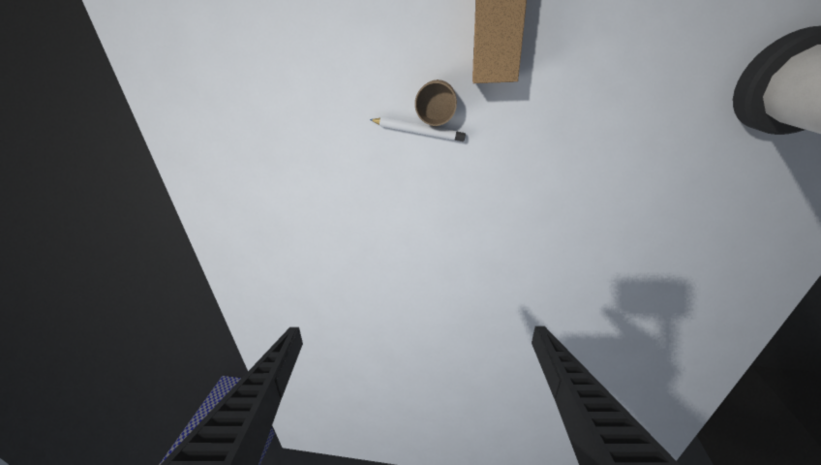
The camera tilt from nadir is 32 deg.
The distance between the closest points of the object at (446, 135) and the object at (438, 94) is 0.006 m.
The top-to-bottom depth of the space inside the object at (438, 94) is 0.019 m.
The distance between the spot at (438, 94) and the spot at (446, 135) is 0.044 m.
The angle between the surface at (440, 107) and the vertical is 90 deg.
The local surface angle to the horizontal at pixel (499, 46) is 0 deg.
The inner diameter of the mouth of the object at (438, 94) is 0.041 m.
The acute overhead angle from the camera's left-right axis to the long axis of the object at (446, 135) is 8 deg.
